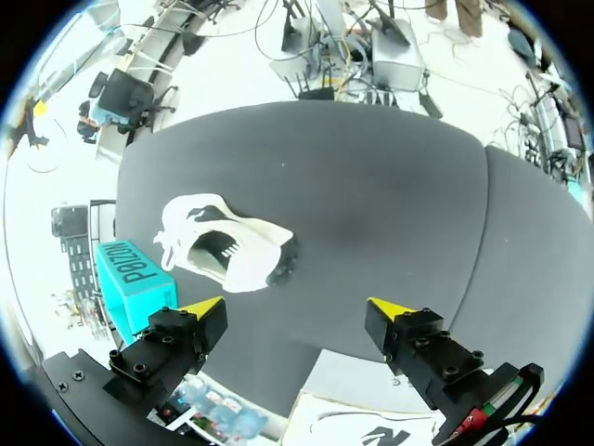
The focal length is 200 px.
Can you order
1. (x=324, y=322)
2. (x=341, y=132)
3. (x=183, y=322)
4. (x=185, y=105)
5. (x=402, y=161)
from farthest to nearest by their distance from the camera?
(x=185, y=105)
(x=324, y=322)
(x=341, y=132)
(x=402, y=161)
(x=183, y=322)

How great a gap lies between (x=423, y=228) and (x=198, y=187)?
1.328 feet

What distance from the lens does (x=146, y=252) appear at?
482mm

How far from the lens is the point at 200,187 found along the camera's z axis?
1.178 ft

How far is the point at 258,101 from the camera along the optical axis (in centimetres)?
114.4

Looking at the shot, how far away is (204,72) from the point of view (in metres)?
1.39

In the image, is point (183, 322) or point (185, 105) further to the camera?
point (185, 105)

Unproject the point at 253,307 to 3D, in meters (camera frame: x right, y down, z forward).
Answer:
(-0.078, 0.141, 0.325)

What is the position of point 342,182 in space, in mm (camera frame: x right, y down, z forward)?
(60, -61, 256)

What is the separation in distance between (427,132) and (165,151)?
1.911 ft

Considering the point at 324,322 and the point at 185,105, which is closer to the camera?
the point at 324,322

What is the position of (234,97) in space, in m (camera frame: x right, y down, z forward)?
(-0.497, -1.027, 1.233)

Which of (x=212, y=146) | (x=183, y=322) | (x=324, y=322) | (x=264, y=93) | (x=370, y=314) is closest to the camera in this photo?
(x=183, y=322)

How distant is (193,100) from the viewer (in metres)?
1.44

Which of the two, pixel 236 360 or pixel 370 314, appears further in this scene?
pixel 236 360

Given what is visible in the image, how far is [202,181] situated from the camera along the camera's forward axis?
0.35 m

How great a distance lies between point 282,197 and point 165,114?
240.6cm

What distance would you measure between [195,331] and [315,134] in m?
0.28

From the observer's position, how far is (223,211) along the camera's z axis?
1.015ft

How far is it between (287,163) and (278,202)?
5.9 centimetres

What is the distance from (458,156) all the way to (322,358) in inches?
14.69

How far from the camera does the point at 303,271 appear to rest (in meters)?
0.28

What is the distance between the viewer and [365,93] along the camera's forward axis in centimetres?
76.9
